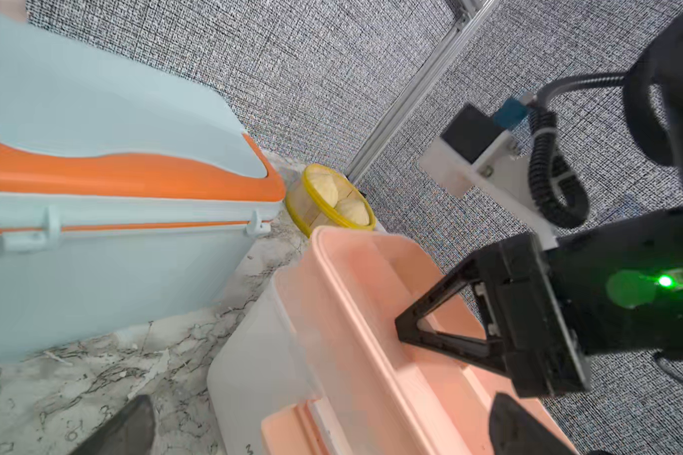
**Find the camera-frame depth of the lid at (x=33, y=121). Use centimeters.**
approx. 16.3 cm

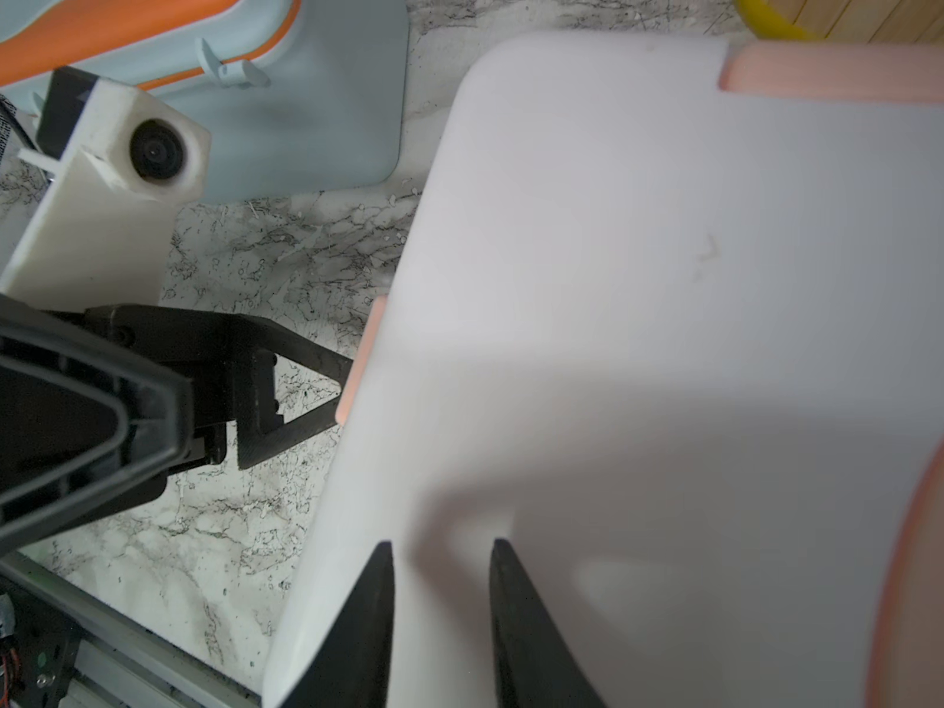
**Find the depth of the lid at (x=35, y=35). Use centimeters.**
approx. 19.3 cm

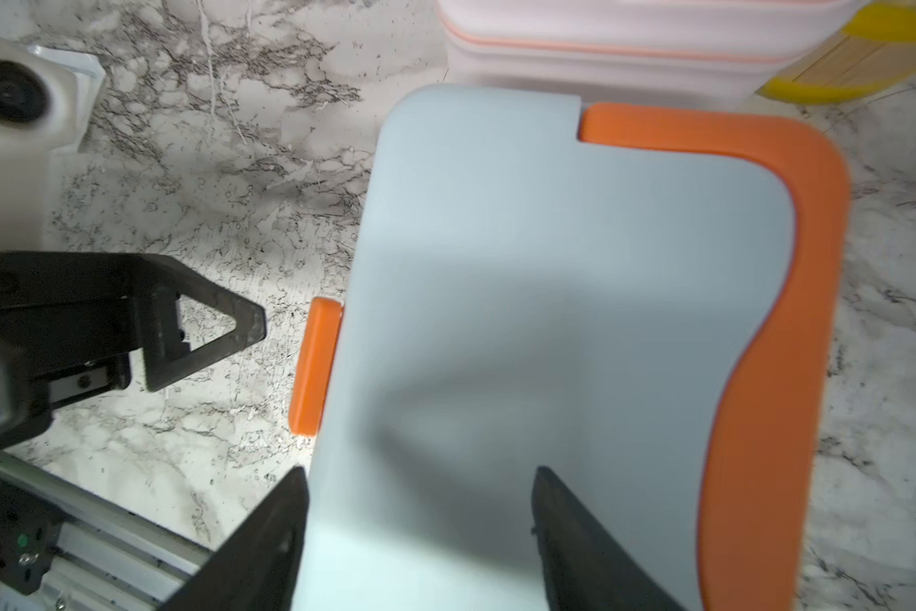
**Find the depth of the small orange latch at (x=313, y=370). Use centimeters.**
approx. 12.6 cm

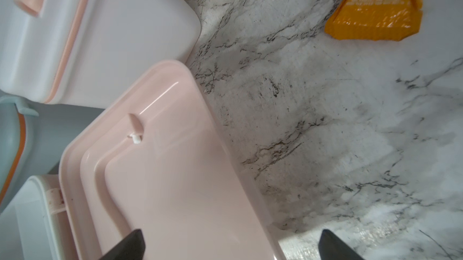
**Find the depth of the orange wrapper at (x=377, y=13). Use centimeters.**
approx. 14.9 cm

